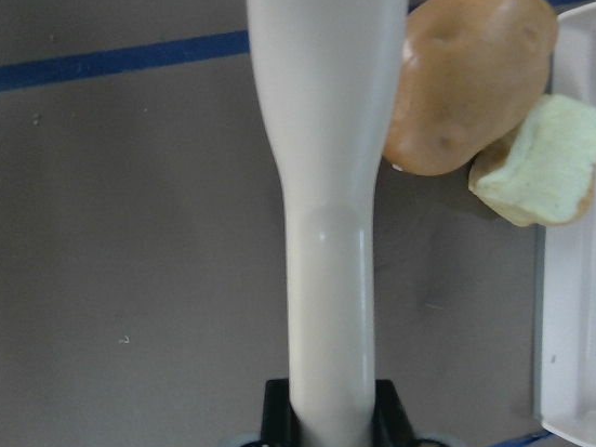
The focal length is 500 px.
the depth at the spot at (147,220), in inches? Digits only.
8.5
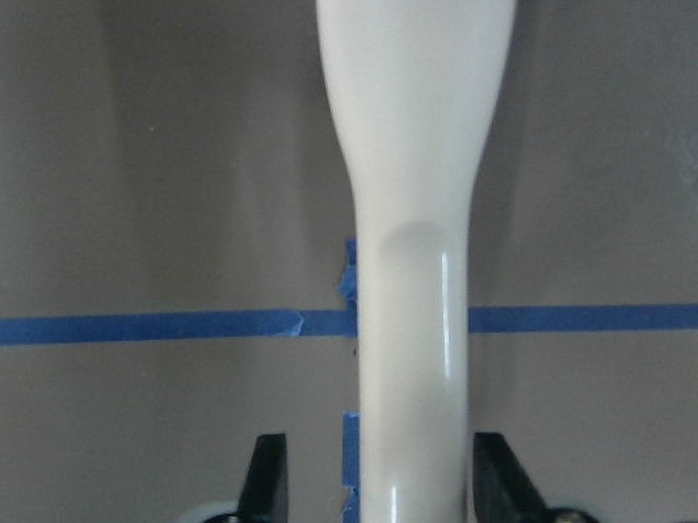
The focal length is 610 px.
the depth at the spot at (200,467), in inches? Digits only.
8.8
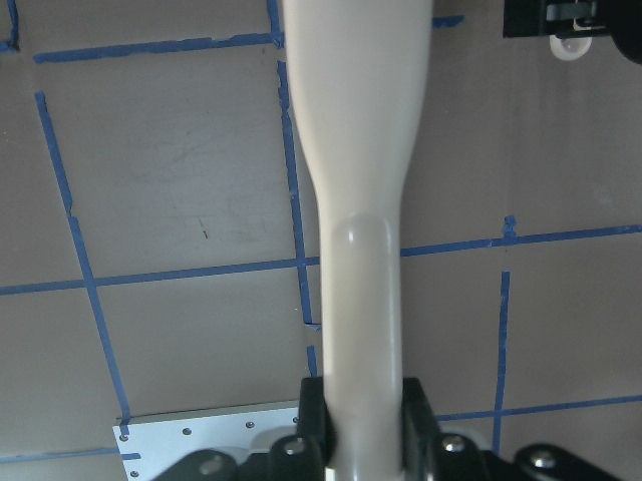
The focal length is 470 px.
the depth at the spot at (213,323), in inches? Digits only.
21.9
